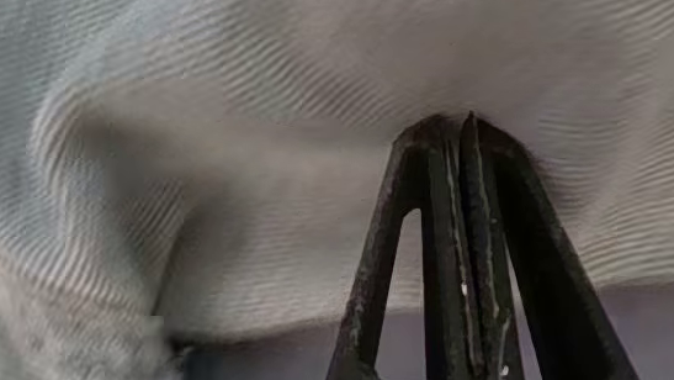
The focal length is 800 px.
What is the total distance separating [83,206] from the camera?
13.4cm

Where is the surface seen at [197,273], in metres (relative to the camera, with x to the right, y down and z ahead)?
(-0.025, 0.015, 0.144)

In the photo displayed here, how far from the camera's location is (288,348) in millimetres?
148

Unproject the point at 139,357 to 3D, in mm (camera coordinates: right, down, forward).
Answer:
(-35, 30, 146)

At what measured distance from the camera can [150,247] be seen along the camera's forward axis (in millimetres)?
141

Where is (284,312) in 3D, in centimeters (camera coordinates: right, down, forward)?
(-0.9, 2.1, 14.1)

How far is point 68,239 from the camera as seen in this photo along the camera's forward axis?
138 millimetres

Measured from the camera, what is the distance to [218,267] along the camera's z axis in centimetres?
14.2

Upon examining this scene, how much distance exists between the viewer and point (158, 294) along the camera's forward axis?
0.146 meters

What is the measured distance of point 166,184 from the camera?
13.5 centimetres

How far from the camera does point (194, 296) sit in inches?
5.73

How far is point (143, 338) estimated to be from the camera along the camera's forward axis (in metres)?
0.145
